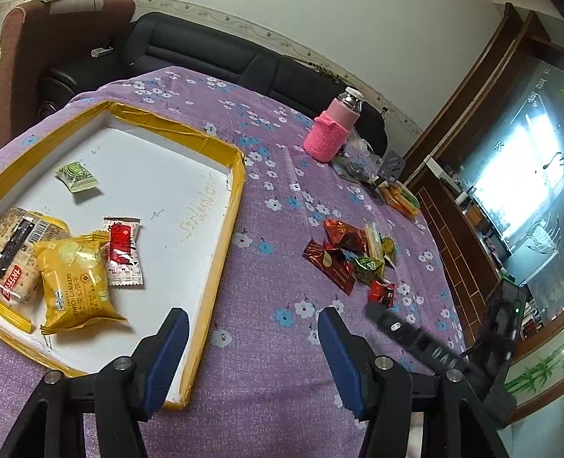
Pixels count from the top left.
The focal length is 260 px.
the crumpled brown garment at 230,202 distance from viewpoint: no crumpled brown garment in this image
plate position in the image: not in view
the yellow tray at 239,189 camera depth: 10.9 inches
yellow packet position in the image: 76,279
